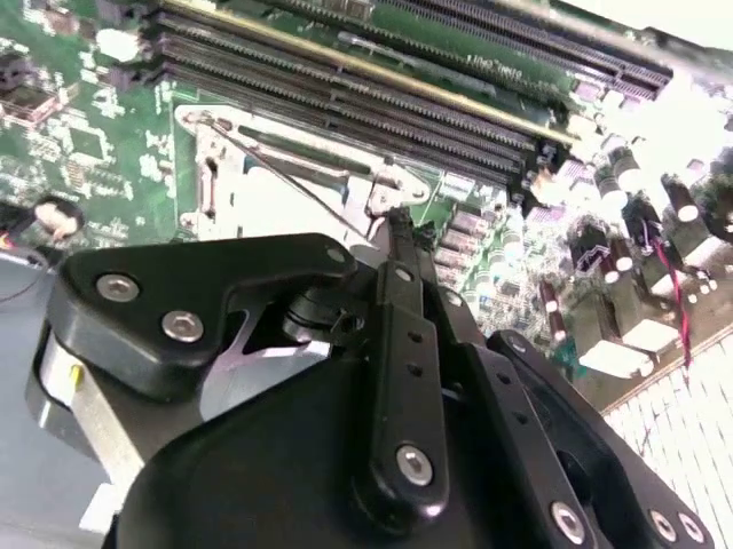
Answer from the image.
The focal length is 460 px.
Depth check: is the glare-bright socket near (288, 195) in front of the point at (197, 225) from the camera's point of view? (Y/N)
Y.
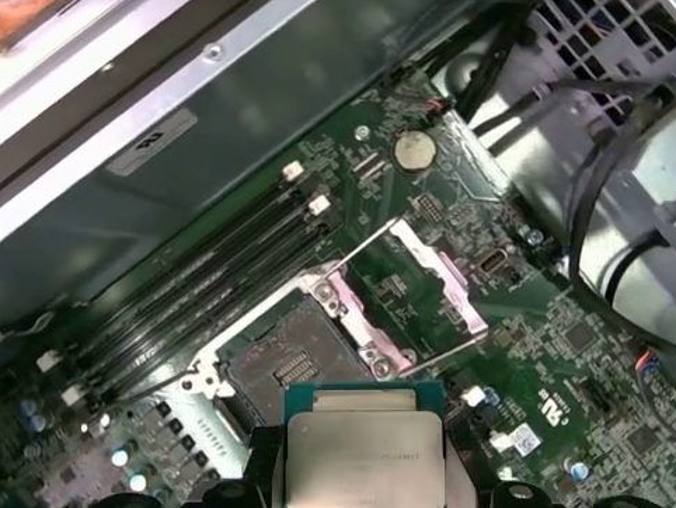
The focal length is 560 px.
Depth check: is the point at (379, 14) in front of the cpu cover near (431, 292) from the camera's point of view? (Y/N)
Y.
